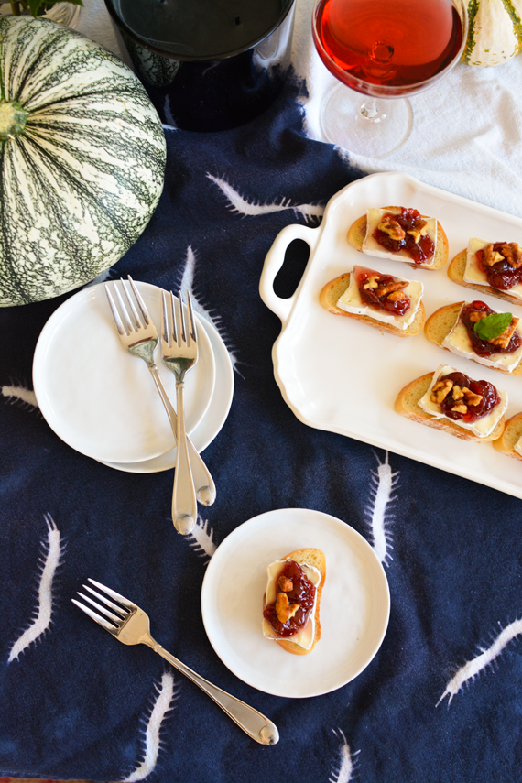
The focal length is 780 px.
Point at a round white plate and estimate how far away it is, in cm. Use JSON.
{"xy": [339, 603], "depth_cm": 61.3}
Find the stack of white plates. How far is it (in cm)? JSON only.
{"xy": [123, 386], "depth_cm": 61.6}
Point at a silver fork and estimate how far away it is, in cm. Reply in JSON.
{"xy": [179, 366], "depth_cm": 61.1}
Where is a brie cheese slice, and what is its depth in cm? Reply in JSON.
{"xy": [271, 598], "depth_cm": 59.0}
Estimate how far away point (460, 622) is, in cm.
62.3
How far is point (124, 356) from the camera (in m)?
0.620
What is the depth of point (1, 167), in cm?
51.6
